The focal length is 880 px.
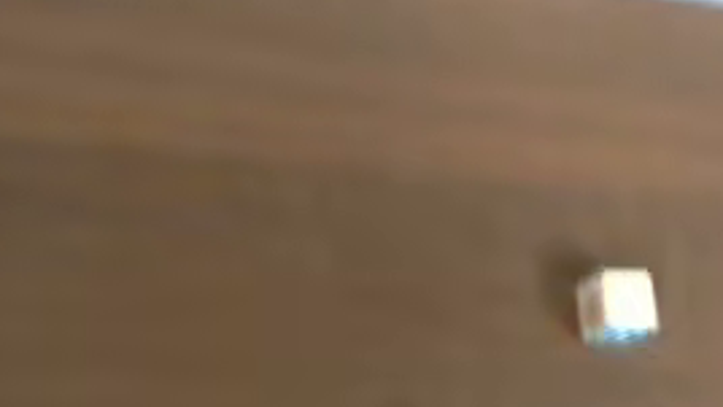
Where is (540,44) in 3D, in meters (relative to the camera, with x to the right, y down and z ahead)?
(0.112, -0.098, 0.539)

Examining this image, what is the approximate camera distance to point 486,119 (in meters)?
0.508

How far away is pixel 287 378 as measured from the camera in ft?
1.392

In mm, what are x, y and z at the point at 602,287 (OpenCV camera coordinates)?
(126, 44, 446)

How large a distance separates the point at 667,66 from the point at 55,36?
0.365 meters

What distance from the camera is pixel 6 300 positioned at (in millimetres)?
411

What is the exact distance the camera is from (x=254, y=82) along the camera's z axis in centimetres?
48.5

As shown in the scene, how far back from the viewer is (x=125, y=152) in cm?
45.2

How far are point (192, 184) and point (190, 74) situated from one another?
64mm

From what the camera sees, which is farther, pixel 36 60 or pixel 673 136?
pixel 673 136

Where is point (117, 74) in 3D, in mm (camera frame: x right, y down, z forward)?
(-125, -66, 468)

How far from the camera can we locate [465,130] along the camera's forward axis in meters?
0.502

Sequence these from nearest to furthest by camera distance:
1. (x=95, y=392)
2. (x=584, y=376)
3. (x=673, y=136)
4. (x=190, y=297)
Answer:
(x=95, y=392) < (x=190, y=297) < (x=584, y=376) < (x=673, y=136)

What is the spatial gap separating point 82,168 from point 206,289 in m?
0.086

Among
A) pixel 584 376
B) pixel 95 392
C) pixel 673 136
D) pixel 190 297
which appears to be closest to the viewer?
pixel 95 392

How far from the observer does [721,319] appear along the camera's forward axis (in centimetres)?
49.0

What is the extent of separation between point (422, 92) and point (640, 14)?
0.172m

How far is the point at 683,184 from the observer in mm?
522

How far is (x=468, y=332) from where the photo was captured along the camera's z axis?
45.3cm

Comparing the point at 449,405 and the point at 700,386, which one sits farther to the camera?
the point at 700,386

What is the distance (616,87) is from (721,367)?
0.598 feet

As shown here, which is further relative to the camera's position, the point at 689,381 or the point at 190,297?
the point at 689,381

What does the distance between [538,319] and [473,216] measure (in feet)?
0.217
